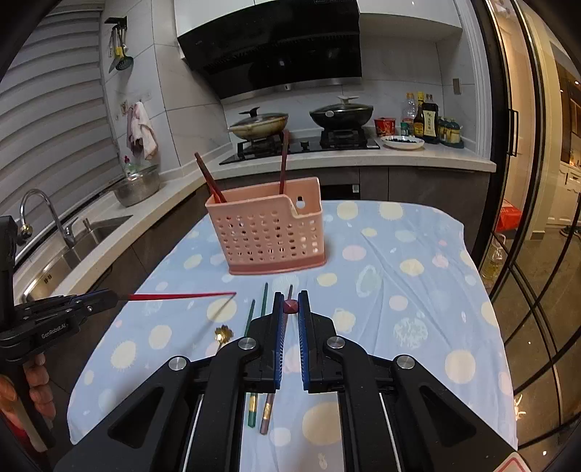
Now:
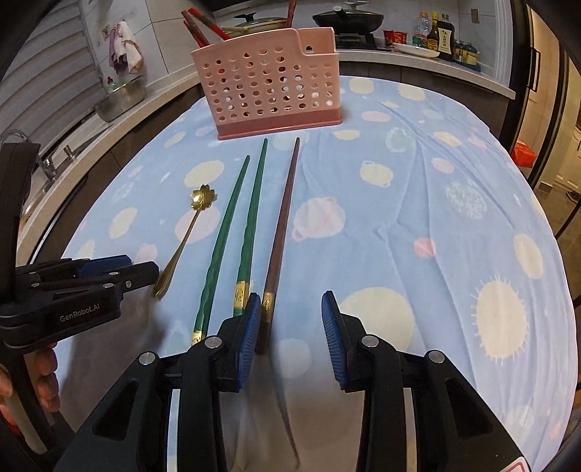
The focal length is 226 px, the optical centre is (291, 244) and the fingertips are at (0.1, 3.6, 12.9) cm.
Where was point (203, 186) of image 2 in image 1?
[223, 326]
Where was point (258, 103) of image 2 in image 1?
[260, 252]
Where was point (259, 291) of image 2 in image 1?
[263, 399]
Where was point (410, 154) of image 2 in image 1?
[373, 296]
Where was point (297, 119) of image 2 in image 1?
[290, 264]
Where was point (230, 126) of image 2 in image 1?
[238, 266]
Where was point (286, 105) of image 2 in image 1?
[281, 255]
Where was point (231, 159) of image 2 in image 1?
[241, 299]
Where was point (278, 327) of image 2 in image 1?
[273, 421]
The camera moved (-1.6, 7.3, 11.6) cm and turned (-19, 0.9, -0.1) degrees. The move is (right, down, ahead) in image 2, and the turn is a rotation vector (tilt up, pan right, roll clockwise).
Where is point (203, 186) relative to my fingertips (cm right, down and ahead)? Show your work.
Match in image 1: (223, 326)
Lens distortion: too large to triangulate
Depth by eye ~ 21.1 cm
Right of the camera ~ -8.9 cm
Down from the camera ~ -5.8 cm
Offset = (right, down, depth) - fingertips = (-8.9, -5.8, 21.1) - (0.1, 3.6, 12.9) = (-9.0, -9.4, 8.2) cm
Is that point where the fingertips would close? no
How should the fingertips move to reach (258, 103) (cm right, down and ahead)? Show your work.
Match in image 1: (260, 252)
Lens distortion: too large to triangulate
Depth by eye ~ 25.5 cm
Right of the camera ~ -4.4 cm
Down from the camera ~ -18.6 cm
Offset = (right, down, depth) - fingertips = (-4.4, -18.6, 25.5) - (0.1, 3.6, 12.9) = (-4.5, -22.2, 12.6) cm
Is that point where the fingertips would close? no
